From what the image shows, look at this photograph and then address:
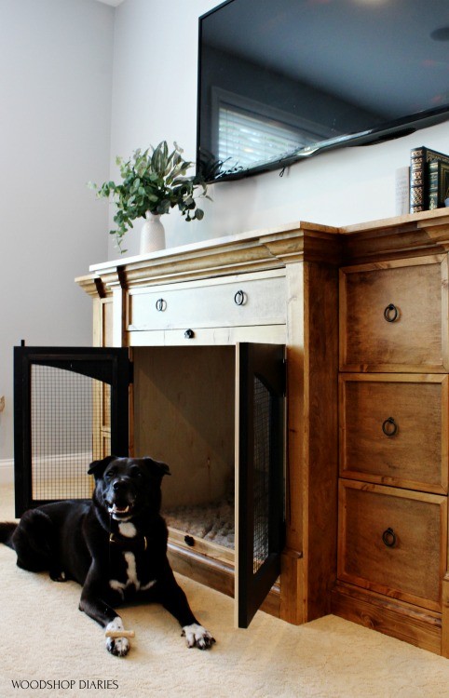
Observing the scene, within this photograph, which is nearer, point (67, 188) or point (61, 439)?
point (61, 439)

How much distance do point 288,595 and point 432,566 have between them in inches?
15.4

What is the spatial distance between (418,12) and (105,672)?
1925mm

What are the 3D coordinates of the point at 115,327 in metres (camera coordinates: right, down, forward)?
(-0.44, -0.09, 2.46)

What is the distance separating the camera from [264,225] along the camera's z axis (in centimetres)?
250

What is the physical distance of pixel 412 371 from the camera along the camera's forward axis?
4.97 ft

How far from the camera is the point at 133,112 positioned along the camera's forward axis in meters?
3.44

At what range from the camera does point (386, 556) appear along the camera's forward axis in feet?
5.13

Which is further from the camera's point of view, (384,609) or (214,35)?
(214,35)

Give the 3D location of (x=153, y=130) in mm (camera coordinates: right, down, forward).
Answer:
(-377, -1157, 3236)

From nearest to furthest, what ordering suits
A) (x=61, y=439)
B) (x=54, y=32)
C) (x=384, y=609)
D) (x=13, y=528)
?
(x=384, y=609), (x=13, y=528), (x=61, y=439), (x=54, y=32)

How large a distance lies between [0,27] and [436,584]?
336cm

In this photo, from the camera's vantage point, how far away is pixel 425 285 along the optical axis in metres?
1.50

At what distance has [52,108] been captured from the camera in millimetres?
3455

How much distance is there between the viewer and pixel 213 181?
2584 millimetres

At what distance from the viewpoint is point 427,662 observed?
1.40m

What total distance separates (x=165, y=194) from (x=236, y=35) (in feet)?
2.23

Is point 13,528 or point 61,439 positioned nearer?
point 13,528

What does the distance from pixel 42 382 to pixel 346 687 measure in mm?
1882

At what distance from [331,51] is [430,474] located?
4.61 feet

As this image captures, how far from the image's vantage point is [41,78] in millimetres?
3408

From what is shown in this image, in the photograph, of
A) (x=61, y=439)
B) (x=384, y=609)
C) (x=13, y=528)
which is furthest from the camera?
(x=61, y=439)

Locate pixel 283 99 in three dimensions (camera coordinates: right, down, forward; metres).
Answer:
(0.21, -0.91, 2.21)
